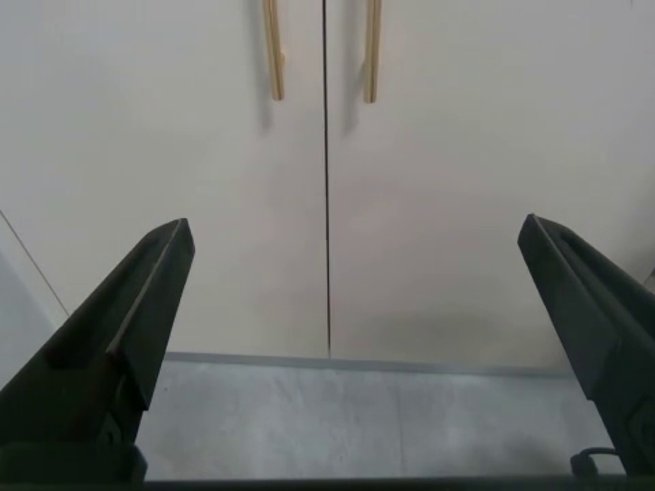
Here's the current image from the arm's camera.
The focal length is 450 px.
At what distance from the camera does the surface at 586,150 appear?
411 millimeters
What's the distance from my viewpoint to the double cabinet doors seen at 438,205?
462 millimeters
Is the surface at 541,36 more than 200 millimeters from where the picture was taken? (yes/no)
yes
